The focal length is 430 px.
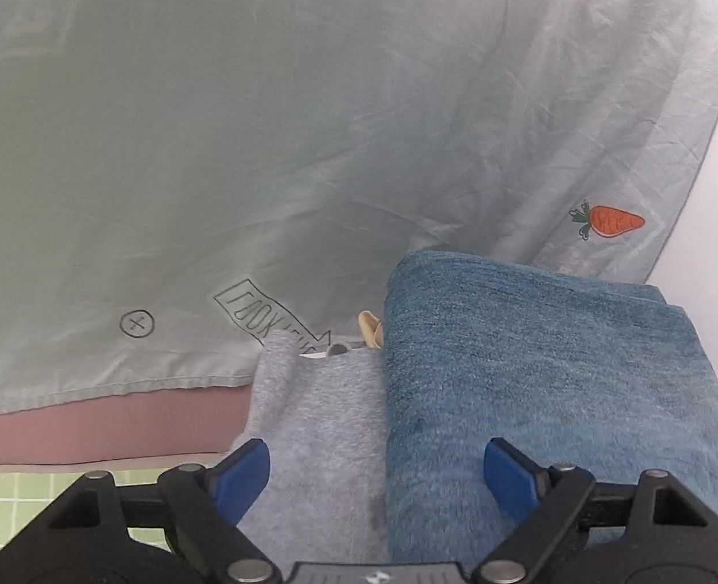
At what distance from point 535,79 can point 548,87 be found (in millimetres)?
18

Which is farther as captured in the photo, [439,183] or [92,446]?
[439,183]

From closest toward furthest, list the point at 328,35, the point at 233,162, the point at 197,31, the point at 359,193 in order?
the point at 197,31, the point at 328,35, the point at 233,162, the point at 359,193

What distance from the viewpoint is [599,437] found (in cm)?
15.1

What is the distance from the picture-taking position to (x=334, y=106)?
1.043ft

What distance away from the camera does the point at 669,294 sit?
393 mm

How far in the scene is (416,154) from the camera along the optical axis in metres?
0.361

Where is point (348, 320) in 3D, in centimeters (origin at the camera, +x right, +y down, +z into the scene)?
(-1.0, 2.8, 41.6)

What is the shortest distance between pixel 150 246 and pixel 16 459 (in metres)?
0.201

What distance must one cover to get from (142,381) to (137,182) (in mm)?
160

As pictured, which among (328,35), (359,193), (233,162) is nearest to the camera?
(328,35)

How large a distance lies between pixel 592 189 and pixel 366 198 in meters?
0.260

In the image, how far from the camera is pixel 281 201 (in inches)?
14.01

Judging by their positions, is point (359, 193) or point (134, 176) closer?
point (134, 176)

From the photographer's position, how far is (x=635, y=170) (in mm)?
398

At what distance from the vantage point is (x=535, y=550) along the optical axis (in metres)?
0.059

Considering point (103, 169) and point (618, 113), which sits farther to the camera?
point (618, 113)

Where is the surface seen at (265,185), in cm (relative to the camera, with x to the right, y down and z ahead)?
(-7.7, -9.0, 34.3)

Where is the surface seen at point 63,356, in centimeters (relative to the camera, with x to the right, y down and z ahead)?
(-25.8, 4.7, 30.5)

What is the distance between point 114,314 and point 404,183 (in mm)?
278

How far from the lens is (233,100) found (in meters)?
0.291

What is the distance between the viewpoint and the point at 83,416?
0.277 m

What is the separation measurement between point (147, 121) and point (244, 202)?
10.8 cm
